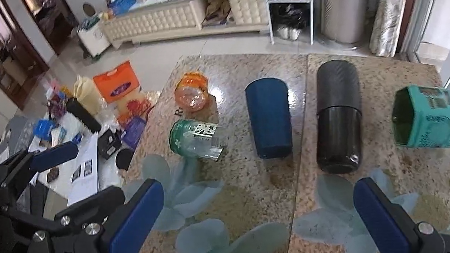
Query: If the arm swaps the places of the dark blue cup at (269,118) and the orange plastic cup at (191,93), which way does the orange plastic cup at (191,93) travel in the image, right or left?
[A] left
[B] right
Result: B
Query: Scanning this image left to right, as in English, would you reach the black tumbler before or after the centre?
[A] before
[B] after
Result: B
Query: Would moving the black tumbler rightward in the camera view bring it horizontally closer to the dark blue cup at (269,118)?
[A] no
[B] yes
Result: A
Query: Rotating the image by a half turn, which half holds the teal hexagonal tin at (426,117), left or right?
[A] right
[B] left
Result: B
